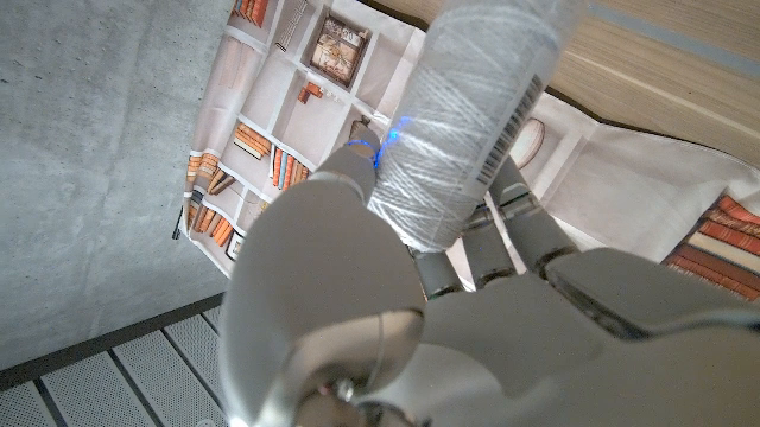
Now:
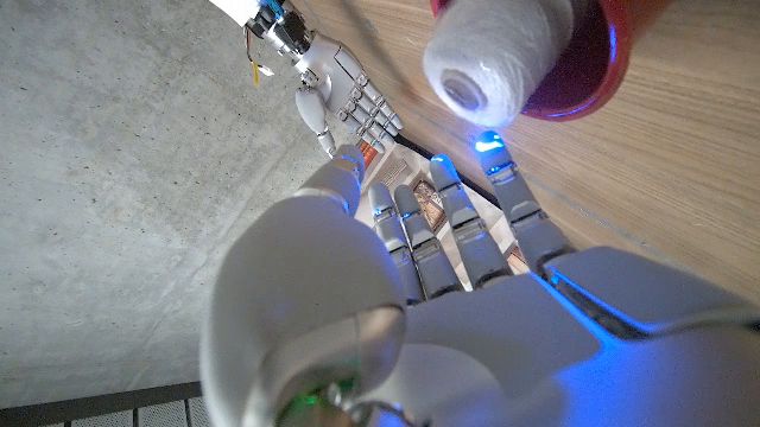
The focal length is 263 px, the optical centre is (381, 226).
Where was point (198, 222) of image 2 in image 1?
[72, 135]
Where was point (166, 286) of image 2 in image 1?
[74, 223]
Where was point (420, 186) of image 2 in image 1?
[328, 25]
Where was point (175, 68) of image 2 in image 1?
out of view
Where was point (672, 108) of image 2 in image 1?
out of view
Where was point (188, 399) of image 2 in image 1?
[162, 329]
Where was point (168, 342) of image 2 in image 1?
[111, 282]
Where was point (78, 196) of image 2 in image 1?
out of view
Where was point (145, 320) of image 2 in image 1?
[69, 266]
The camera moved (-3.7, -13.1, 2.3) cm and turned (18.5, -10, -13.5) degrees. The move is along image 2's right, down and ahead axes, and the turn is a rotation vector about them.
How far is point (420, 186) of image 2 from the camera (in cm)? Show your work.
Match in image 1: (328, 25)
Lens distortion: small, but non-square pixels can throw off triangulation
Estimated depth ≈ 76.4 cm
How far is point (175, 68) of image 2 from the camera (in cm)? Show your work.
Match in image 1: out of view, so can't triangulate
Estimated depth ≈ 66.8 cm
